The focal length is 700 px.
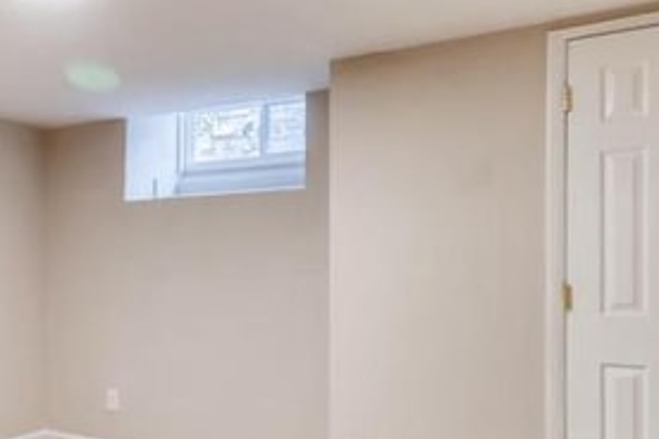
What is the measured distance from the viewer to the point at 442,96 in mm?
3118

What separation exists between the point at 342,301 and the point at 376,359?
288 millimetres

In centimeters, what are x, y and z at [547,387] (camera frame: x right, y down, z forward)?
(80, 65, 288)

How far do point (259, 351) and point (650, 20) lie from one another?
2297 mm

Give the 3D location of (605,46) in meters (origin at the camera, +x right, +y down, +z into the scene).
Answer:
(0.96, -0.62, 2.92)

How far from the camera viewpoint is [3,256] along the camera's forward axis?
13.5 feet

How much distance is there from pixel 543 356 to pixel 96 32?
84.0 inches

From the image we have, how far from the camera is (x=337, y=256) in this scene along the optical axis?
10.6ft

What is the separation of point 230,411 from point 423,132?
6.19 feet

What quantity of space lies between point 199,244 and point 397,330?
1459 millimetres

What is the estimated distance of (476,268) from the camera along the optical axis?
9.90 ft

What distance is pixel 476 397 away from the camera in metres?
2.97

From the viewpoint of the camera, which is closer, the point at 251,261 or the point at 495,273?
the point at 495,273

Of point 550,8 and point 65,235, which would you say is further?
point 65,235

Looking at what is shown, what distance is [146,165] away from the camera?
4344 millimetres

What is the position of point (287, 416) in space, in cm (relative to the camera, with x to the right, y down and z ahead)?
(-24, 107, 379)

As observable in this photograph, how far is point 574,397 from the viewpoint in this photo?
2.85m

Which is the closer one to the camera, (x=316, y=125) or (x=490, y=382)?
(x=490, y=382)

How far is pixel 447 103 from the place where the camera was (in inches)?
122

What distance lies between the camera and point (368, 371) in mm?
3136

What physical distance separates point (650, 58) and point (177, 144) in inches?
102
